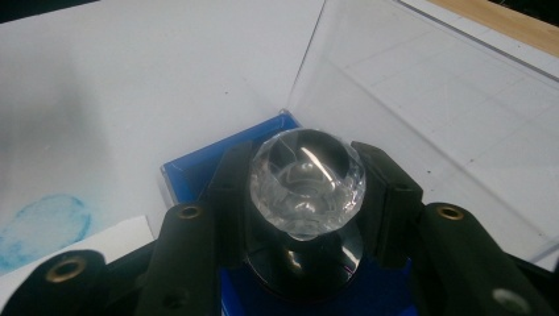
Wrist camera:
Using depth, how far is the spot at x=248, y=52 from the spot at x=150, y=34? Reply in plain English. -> roughly 4.3 inches
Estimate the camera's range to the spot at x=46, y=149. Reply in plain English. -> That's 7.8 inches.
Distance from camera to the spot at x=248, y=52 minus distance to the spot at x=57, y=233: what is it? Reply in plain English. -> The gap is 4.2 inches.
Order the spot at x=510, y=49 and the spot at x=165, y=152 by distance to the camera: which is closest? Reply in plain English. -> Closer: the spot at x=165, y=152
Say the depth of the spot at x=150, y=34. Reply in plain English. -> The camera is 11.4 inches from the spot at x=150, y=34.
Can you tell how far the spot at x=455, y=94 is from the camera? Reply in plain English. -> 8.6 inches, roughly.
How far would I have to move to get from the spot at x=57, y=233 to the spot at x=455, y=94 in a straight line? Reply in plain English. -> Just about 11.1 inches.
